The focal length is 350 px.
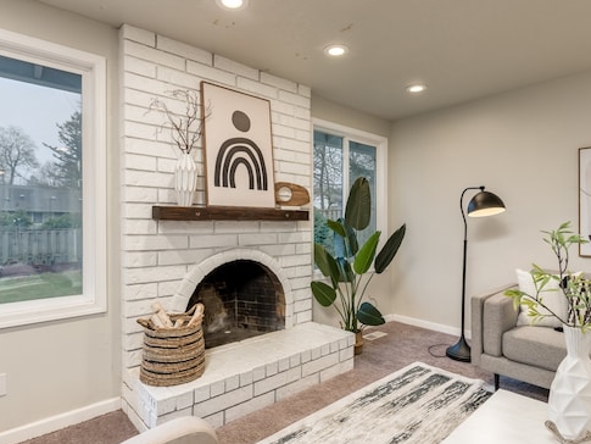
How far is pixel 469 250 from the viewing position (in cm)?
352

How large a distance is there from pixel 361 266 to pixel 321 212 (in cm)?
79

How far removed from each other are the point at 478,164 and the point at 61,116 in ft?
11.5

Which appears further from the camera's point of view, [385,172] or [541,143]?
[385,172]

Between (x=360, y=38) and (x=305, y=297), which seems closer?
(x=360, y=38)

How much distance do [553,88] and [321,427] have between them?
10.7 ft

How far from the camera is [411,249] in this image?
4031mm

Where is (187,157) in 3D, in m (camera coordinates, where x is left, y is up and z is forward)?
(0.71, 0.42, 2.33)

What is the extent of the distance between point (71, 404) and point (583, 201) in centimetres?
393

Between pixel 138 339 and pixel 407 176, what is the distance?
3.20 metres

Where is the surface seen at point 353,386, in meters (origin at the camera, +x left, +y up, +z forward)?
(-0.43, -1.20, 2.55)

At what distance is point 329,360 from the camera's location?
8.76 ft

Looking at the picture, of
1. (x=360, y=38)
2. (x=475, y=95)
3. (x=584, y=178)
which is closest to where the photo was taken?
(x=360, y=38)

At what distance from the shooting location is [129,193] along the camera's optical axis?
2205 mm

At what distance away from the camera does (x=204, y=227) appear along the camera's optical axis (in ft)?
8.32

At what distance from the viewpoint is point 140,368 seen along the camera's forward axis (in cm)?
209

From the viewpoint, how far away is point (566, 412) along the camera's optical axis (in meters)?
1.28

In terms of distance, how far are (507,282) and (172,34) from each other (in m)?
3.48

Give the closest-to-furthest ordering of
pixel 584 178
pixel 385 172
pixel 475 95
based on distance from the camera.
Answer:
1. pixel 584 178
2. pixel 475 95
3. pixel 385 172

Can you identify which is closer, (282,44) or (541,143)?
(282,44)

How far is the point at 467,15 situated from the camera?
6.73 feet

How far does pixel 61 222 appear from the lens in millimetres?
2197

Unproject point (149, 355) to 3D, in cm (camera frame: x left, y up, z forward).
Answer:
(83, -76, 202)
